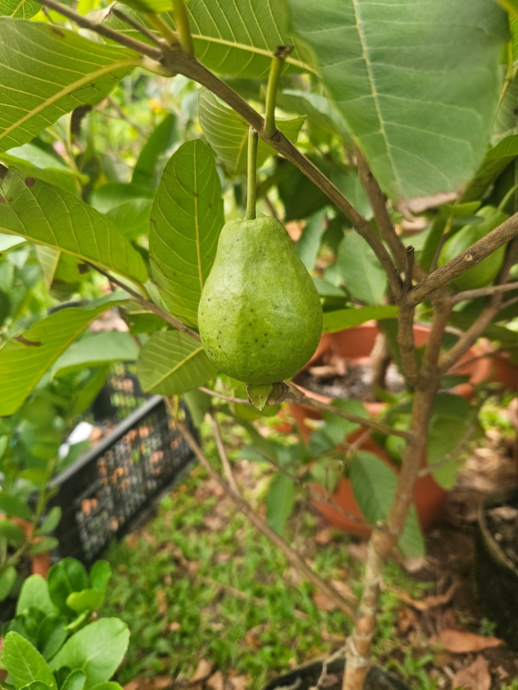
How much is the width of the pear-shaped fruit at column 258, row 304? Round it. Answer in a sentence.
It's about 6 centimetres across.
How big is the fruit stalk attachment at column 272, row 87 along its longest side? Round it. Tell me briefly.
Estimated 4 centimetres.
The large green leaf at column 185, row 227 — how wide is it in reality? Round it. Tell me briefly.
About 4 centimetres across.
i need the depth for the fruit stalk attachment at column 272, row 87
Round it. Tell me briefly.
Somewhere near 27 centimetres.
